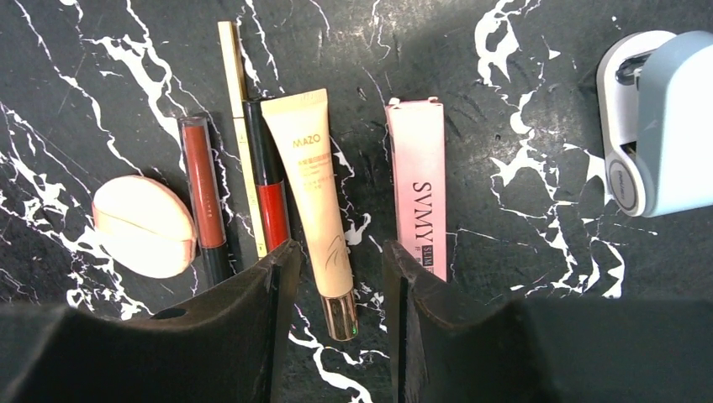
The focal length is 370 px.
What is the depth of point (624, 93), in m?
0.133
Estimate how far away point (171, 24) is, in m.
0.160
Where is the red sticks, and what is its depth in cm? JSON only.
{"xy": [268, 180], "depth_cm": 16.9}
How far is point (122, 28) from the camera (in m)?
0.164
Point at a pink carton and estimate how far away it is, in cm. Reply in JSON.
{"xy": [418, 185], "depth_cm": 15.5}
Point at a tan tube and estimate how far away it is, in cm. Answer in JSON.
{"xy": [313, 189], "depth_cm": 16.2}
